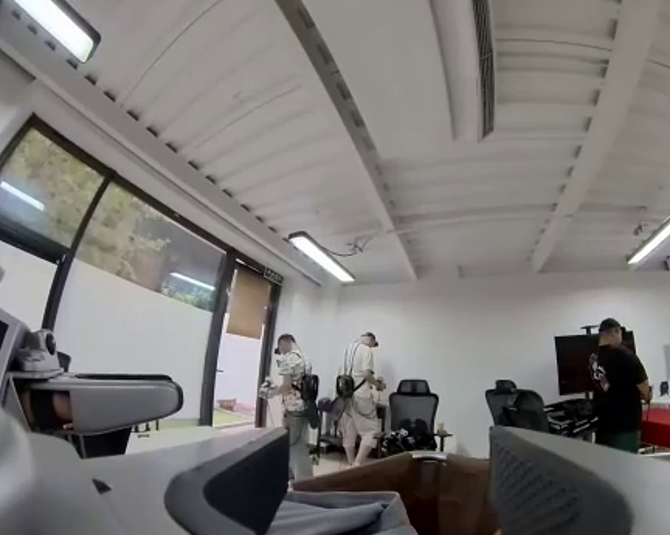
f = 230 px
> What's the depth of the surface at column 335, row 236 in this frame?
roughly 3.02 m
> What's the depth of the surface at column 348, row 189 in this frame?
roughly 2.27 m
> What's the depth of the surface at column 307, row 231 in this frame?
roughly 3.02 m
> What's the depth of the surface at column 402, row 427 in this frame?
roughly 1.97 m
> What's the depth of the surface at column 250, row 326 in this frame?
roughly 3.25 m
